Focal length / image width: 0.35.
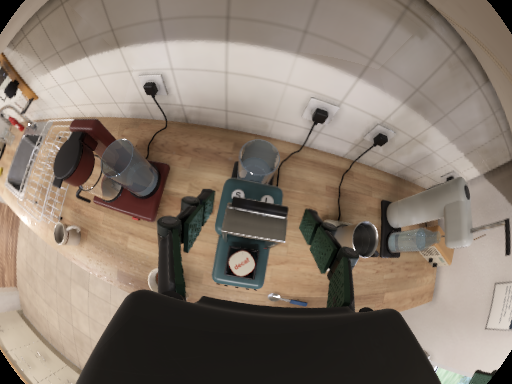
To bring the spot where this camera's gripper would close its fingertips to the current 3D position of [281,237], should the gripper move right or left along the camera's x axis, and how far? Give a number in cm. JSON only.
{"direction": "right", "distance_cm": 2.5}

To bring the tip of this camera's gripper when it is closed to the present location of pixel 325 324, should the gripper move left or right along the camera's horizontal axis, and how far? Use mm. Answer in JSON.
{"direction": "right", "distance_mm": 16}

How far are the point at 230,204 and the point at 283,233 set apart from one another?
6.8 cm

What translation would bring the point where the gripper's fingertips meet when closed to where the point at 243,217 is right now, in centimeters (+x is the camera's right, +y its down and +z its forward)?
(-1.7, 0.5, 3.0)

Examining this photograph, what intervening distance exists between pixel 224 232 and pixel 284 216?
2.65 inches

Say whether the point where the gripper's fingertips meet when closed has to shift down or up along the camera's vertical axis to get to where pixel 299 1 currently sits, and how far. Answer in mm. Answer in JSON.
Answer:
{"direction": "up", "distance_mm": 350}

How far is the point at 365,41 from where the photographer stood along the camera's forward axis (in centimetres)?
21.7

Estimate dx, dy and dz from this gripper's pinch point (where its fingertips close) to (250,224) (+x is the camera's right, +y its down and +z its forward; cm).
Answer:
(-0.9, 1.2, 2.8)

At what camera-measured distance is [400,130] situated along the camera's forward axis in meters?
0.411

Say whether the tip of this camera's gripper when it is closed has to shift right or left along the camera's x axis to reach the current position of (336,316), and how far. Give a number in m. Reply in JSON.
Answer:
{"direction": "right", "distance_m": 0.021}

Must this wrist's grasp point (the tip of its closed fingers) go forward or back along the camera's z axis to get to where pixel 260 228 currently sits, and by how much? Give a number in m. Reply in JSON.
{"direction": "forward", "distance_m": 0.028}

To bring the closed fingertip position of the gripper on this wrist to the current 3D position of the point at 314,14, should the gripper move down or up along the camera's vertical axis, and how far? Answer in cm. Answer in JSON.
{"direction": "up", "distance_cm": 33.9}

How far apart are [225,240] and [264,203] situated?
0.101 m

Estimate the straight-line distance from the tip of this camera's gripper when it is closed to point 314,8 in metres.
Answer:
0.358

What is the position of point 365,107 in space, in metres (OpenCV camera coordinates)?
(0.291, -0.225, 0.384)

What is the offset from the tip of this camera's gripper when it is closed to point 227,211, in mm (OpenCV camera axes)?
(-35, -2, 30)

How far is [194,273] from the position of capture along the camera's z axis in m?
0.466

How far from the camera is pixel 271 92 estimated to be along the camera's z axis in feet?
1.377

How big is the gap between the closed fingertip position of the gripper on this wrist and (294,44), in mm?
345

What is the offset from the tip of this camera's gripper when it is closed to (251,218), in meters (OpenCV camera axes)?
(-0.008, 0.006, 0.031)
